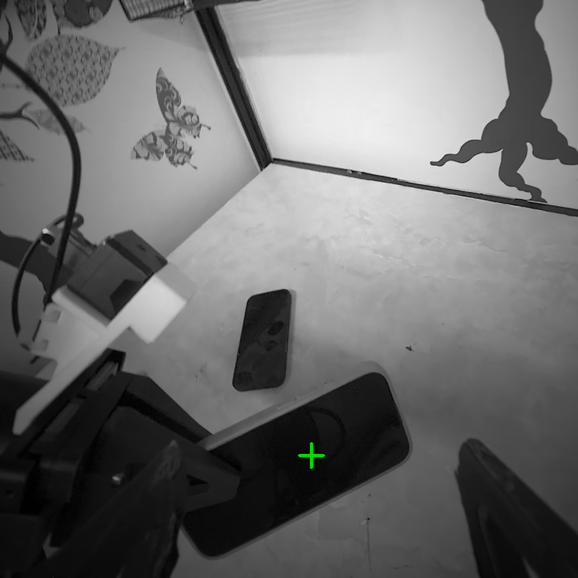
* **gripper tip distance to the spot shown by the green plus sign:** 12 cm.
